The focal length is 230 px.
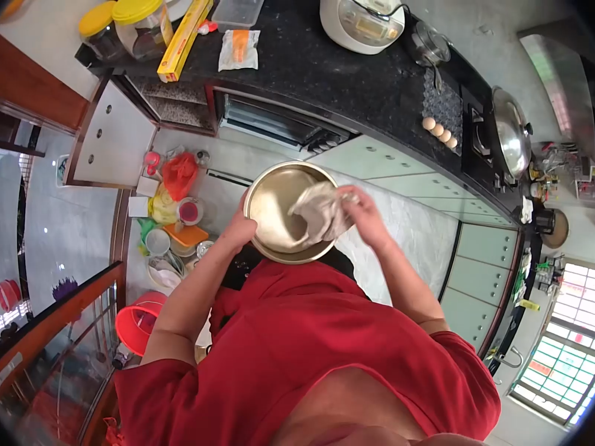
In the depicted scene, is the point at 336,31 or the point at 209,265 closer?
the point at 209,265

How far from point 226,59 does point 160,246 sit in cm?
95.0

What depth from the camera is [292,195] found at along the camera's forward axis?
0.532 meters

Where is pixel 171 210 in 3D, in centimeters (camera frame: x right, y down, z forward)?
(-65.6, -6.3, 106.7)

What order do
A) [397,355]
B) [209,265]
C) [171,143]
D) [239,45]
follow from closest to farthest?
[397,355]
[209,265]
[239,45]
[171,143]

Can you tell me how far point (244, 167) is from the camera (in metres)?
1.296

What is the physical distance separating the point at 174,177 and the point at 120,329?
2.948ft

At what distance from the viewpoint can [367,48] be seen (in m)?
0.506

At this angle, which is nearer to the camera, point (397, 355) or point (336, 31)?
point (397, 355)

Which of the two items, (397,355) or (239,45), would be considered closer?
(397,355)

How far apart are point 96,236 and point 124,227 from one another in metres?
0.249

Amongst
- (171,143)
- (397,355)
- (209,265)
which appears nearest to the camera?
(397,355)

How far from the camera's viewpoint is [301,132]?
0.961 m

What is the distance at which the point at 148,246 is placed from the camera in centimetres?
102.9

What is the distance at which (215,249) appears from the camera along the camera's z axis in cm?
39.8

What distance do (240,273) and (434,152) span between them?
2.425 ft

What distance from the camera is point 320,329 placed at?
0.210m

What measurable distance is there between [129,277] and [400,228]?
1.921 metres

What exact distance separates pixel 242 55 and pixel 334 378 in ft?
2.071

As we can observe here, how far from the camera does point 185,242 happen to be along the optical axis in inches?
40.66

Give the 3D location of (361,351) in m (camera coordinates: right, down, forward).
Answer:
(0.061, 0.121, 0.186)

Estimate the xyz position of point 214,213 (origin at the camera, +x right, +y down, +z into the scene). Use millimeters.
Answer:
(-463, -55, 1219)

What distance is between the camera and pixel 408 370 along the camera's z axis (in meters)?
0.163
